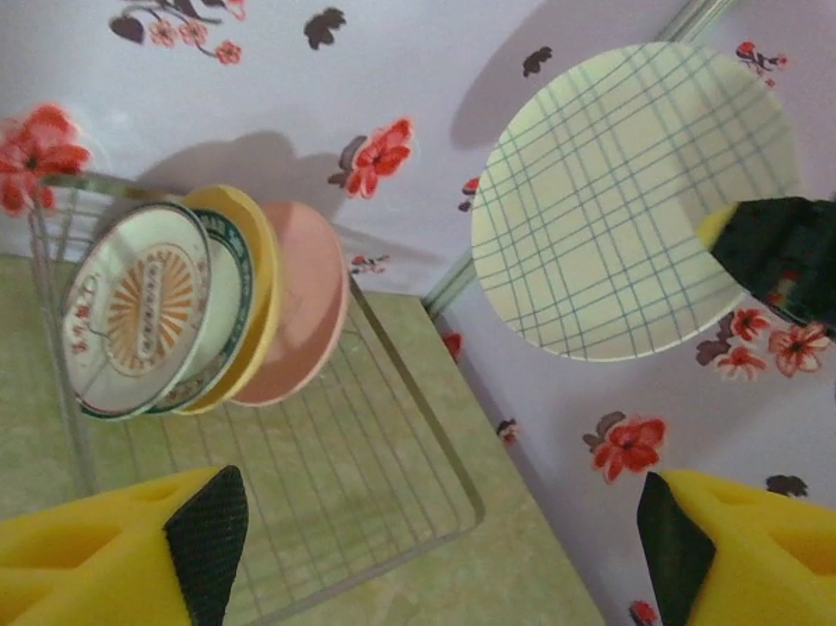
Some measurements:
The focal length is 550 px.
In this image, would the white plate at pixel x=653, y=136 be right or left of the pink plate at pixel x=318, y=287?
Right.

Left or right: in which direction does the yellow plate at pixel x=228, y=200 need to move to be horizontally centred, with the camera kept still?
Right.

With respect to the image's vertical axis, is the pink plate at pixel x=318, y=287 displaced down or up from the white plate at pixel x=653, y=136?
Down.

